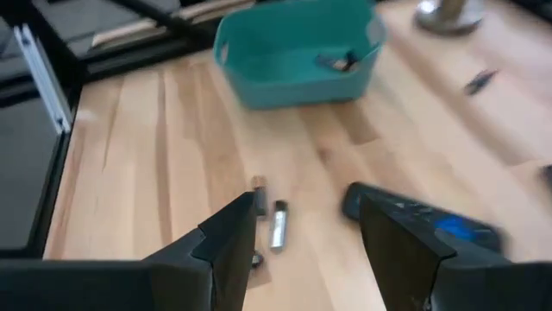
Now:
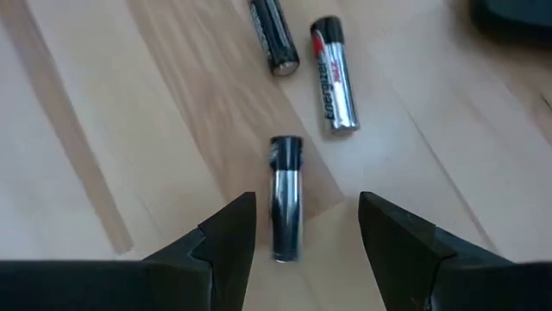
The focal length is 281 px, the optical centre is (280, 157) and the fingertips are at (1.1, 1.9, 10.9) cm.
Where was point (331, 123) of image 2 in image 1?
[272, 245]
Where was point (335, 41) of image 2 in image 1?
[281, 210]
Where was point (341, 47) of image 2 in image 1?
[284, 213]
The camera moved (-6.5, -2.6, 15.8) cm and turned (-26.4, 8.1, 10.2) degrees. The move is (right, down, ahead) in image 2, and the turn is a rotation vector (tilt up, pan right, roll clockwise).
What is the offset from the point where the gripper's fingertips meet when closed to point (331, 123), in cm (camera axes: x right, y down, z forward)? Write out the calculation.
Match in image 1: (272, 245)
Lens distortion: small
Corrected for the turn = (272, 245) rotated by (26.4, -8.1, -10.2) degrees = (236, 117)
Parallax in x = 236 − 331 = -95 px
Pixels from centre = 236 − 280 = -44 px
Depth = (focal length × move right − pixels from centre × move ahead) / parallax = (281 × (-6.5) − (-44) × 15.8) / (-95) = (-1826.5 − (-695.2)) / (-95) = -1131.3 / (-95) = 11.9 cm
Right of the camera = (x − centre x) × depth / focal length = (331 − 280) × 11.9 / 281 = 2.2 cm
Down from the camera = (y − centre y) × depth / focal length = (123 − 157) × 11.9 / 281 = -1.4 cm
Offset = (right, down, depth) − fingertips = (2.2, -1.4, 11.9) − (1.1, 1.9, 10.9) = (1.1, -3.3, 1.0) cm
Between the fingers? no
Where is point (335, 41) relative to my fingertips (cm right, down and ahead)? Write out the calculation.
Match in image 1: (281, 210)
Lens distortion: small
Corrected for the turn = (281, 210) rotated by (26.4, -8.1, -10.2) degrees = (238, 81)
Parallax in x = 238 − 335 = -97 px
Pixels from centre = 238 − 280 = -42 px
Depth = (focal length × move right − pixels from centre × move ahead) / parallax = (281 × (-6.5) − (-42) × 15.8) / (-97) = (-1826.5 − (-663.6)) / (-97) = -1162.9 / (-97) = 12.0 cm
Right of the camera = (x − centre x) × depth / focal length = (335 − 280) × 12.0 / 281 = 2.3 cm
Down from the camera = (y − centre y) × depth / focal length = (41 − 157) × 12.0 / 281 = -5.0 cm
Offset = (right, down, depth) − fingertips = (2.3, -5.0, 12.0) − (1.1, 1.9, 10.9) = (1.2, -6.9, 1.1) cm
Between the fingers? no
